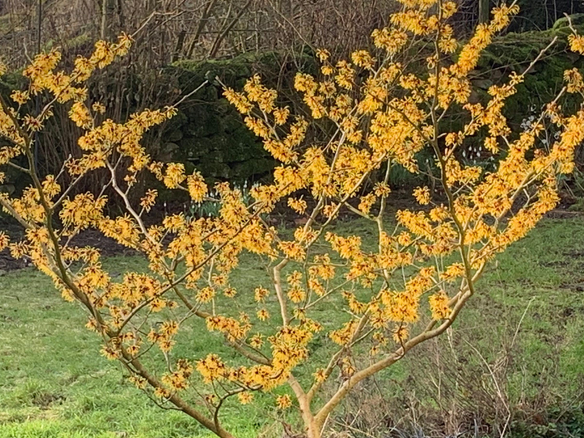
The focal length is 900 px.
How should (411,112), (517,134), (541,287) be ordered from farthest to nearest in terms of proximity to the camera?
1. (517,134)
2. (541,287)
3. (411,112)

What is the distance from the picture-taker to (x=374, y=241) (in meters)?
7.28

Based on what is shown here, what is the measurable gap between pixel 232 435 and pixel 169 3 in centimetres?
531

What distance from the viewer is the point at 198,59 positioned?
8.68 meters

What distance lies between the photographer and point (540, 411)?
3328 mm

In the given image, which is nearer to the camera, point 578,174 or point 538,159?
point 538,159

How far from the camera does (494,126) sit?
2907 millimetres

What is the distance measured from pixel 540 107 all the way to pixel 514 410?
742 cm

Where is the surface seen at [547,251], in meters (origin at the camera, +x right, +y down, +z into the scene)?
(1.90, 0.24, 6.73)

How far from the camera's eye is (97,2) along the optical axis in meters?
7.92

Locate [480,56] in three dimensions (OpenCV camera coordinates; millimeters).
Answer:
(2177, -1876, 10326)

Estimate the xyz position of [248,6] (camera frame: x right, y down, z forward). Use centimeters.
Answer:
(-42, -208, 872)

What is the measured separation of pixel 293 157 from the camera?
9.87ft

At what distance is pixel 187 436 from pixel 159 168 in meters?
1.03

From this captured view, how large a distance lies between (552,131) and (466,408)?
6.85m

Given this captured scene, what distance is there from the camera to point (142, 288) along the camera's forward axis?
2359 millimetres

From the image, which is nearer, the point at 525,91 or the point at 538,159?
the point at 538,159

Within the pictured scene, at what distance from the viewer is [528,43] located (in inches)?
407

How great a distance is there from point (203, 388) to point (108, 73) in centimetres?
425

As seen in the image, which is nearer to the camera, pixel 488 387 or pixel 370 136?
pixel 370 136

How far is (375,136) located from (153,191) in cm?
112

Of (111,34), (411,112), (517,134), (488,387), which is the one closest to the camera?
(411,112)

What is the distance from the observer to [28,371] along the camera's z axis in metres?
4.30
